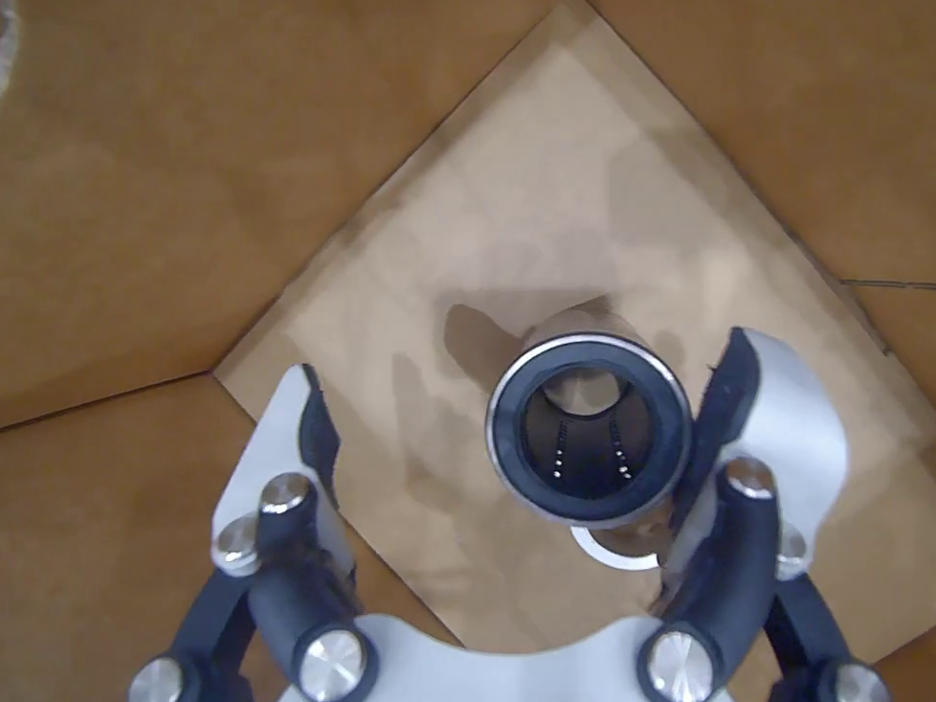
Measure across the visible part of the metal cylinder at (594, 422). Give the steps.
Physical span ≈ 4.8 cm
Endpoints: (537, 510), (645, 346)
Span in pixels = √((645 − 537)² + (510 − 346)²) = 196 px
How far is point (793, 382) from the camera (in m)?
0.08
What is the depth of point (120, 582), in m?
0.13
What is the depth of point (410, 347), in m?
0.19
